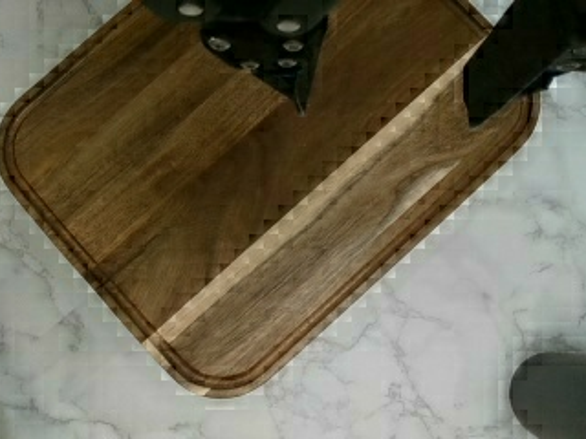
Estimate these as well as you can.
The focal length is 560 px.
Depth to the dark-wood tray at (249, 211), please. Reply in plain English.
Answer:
The distance from the camera to the dark-wood tray at (249, 211) is 45.5 cm.
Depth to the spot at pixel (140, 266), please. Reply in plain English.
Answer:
The spot at pixel (140, 266) is at a depth of 45.4 cm.
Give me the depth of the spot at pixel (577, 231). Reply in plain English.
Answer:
The distance between the lens and the spot at pixel (577, 231) is 47.8 cm.
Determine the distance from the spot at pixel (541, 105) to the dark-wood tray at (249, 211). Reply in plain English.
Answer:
Straight-line distance, the spot at pixel (541, 105) to the dark-wood tray at (249, 211): 25.9 cm.
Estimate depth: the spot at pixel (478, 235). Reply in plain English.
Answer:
The spot at pixel (478, 235) lies at roughly 47.6 cm from the camera.
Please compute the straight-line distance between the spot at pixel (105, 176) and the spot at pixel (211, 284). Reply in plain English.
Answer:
The distance from the spot at pixel (105, 176) to the spot at pixel (211, 284) is 12.3 cm.
